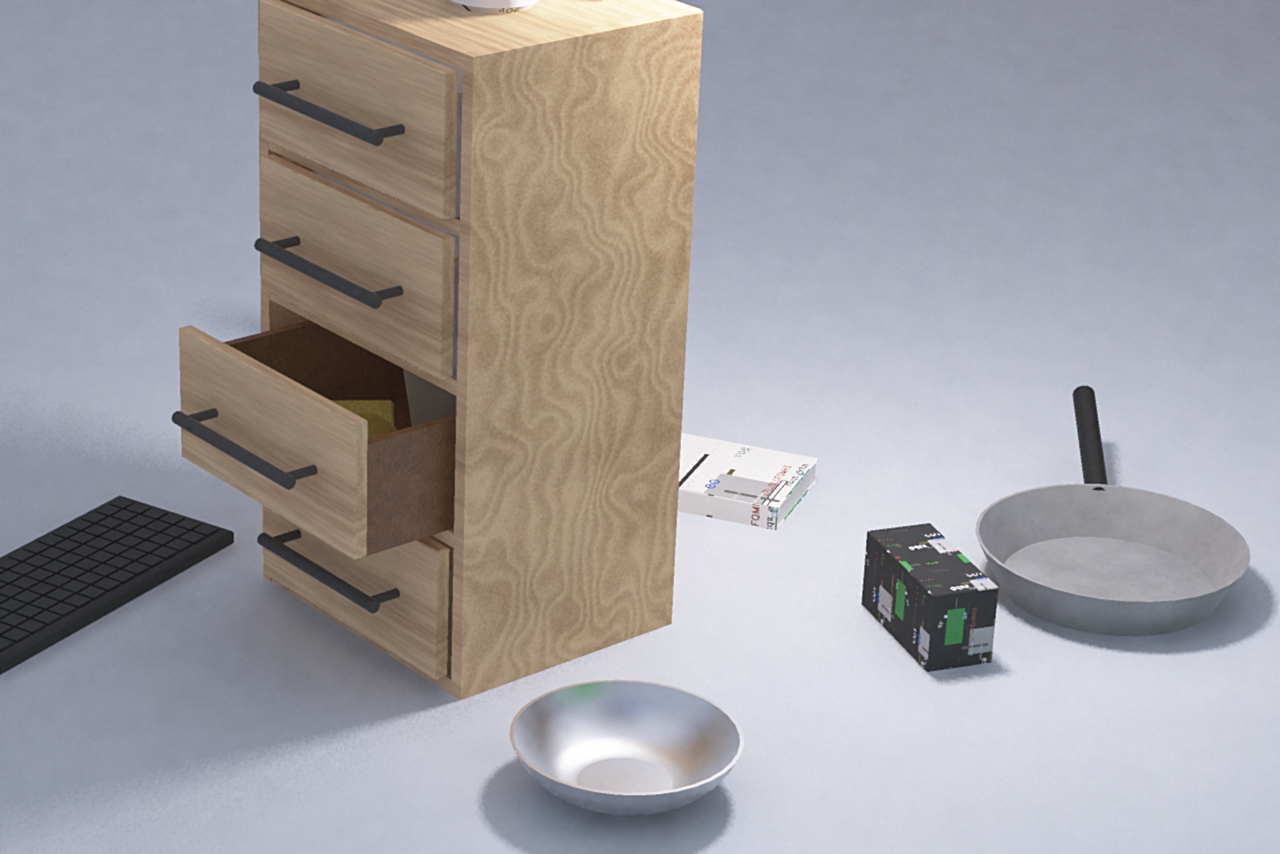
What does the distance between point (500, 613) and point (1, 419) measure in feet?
2.337

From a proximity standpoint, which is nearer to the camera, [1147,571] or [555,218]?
[555,218]

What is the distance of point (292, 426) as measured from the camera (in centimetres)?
233.4

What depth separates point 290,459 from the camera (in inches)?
92.42

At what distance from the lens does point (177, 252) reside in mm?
3333

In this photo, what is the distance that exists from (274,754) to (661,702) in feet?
0.996

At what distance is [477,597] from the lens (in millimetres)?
2387

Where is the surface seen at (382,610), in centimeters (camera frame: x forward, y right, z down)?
(244.8, -21.0, 15.0)

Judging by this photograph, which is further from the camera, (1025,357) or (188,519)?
(1025,357)

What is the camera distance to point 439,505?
7.727 feet

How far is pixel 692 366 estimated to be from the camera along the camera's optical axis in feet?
10.130

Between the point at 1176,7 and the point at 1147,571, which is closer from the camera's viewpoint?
the point at 1147,571

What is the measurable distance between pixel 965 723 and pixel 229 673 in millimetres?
596

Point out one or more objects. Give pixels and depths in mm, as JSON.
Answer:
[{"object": "box", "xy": [929, 597], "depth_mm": 2468}, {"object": "bowl", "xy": [626, 745], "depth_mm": 2343}]

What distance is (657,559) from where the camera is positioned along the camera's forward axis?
2513 millimetres

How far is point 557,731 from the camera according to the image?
2.331 metres

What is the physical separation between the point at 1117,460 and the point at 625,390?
2.246 feet

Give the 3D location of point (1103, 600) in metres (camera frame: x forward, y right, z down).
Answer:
(2.529, 0.390, 0.146)
